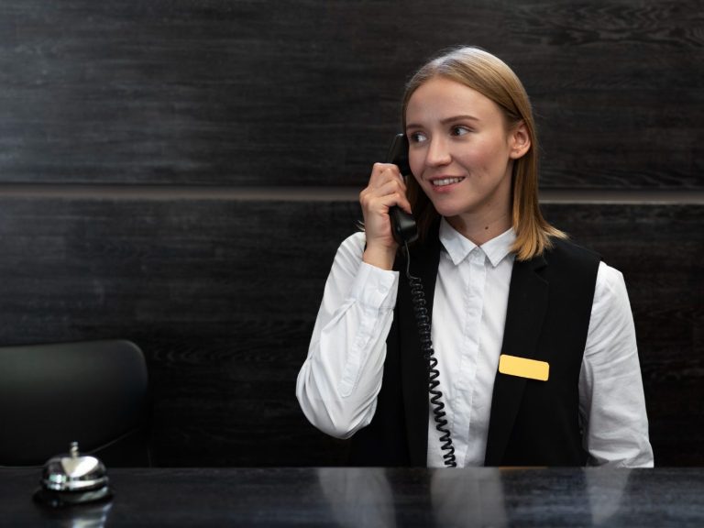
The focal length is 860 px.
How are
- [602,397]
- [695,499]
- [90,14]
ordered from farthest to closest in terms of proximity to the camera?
[90,14]
[602,397]
[695,499]

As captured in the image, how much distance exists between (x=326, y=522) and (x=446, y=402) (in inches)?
26.4

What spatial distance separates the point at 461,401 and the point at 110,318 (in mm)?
1086

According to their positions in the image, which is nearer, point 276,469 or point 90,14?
point 276,469

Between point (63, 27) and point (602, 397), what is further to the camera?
point (63, 27)

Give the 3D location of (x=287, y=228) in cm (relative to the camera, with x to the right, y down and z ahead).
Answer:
(-17, -9, 229)

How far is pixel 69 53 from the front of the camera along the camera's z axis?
7.32 ft

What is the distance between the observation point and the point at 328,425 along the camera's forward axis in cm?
158

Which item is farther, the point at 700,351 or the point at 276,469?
the point at 700,351

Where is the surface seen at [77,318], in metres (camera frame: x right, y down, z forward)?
(-0.73, 0.15, 2.29)

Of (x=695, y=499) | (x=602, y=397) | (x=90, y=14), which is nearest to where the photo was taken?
(x=695, y=499)

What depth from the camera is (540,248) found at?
1723mm

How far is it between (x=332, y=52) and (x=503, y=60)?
45 centimetres

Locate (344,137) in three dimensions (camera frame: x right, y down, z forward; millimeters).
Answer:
(-21, -336, 2270)

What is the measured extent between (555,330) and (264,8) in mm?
1163

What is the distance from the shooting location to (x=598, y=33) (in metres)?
2.26

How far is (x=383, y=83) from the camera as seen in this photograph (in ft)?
7.41

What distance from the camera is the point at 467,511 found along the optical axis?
1.04 m

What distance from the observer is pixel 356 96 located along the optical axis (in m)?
2.26

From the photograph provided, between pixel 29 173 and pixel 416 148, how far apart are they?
115 centimetres

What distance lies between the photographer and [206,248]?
2289 millimetres

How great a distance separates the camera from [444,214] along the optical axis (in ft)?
5.45

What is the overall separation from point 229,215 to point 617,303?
1.05 metres
